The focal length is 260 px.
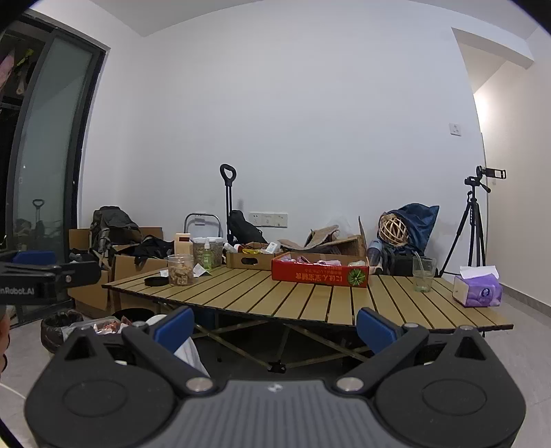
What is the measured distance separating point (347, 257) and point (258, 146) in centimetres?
103.7

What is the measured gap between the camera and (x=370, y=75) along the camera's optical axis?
138.7cm

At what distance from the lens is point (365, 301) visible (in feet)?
2.14

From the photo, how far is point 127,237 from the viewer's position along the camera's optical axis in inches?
67.81

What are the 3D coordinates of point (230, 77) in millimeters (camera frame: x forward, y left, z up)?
(1617, 347, 1306)

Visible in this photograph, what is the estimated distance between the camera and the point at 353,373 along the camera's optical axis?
61mm

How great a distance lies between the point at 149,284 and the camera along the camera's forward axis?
0.74 metres

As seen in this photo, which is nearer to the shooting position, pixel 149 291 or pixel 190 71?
pixel 149 291

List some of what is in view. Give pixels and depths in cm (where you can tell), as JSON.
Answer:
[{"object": "bin", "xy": [57, 329]}, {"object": "table", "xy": [310, 303], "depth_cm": 64.3}]

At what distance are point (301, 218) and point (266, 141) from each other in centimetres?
57.5

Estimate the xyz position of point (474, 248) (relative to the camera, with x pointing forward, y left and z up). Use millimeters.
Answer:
(1221, -1204, 4)

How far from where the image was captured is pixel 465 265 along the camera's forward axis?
1355mm

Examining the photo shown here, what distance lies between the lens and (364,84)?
140.7 cm

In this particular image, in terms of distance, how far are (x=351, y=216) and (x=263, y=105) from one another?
0.97 meters

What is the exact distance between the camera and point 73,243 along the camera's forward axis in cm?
153.8

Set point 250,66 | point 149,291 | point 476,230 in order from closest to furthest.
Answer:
1. point 149,291
2. point 476,230
3. point 250,66

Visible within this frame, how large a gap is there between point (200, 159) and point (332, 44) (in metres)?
1.33

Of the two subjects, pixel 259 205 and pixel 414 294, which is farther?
pixel 259 205
